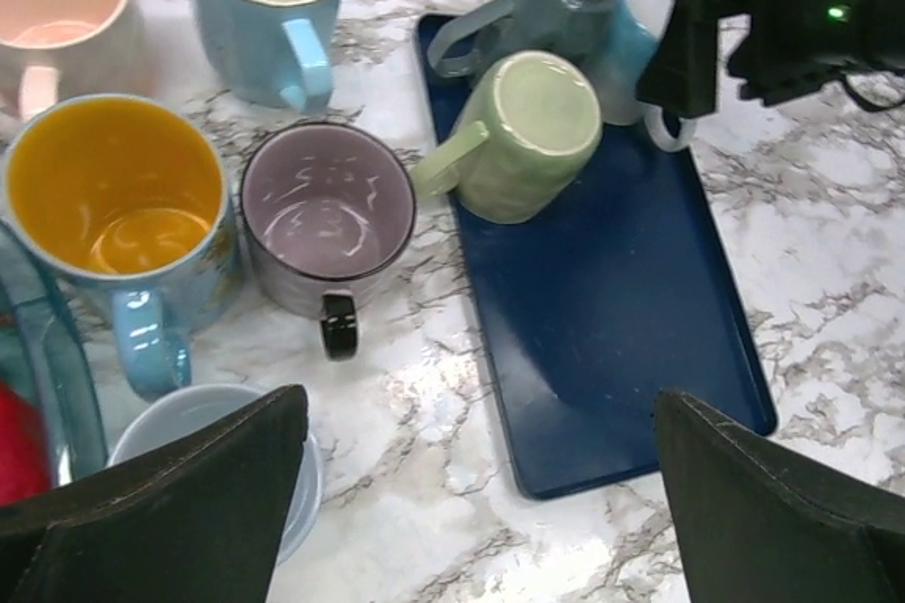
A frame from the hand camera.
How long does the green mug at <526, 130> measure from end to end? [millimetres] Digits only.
115
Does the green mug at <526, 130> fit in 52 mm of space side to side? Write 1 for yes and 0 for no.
0
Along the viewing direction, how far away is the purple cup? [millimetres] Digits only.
372
